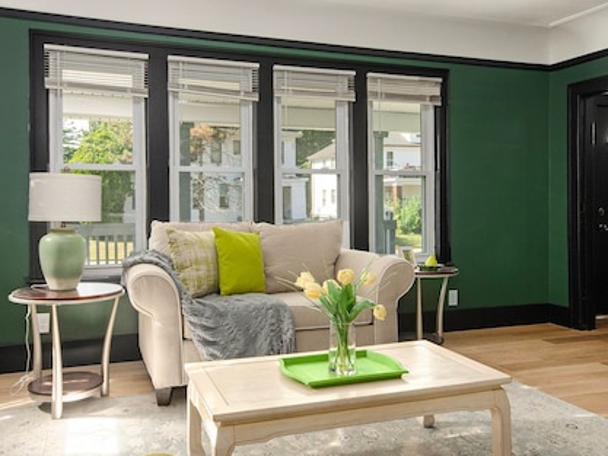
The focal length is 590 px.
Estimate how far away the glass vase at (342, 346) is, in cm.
229.7
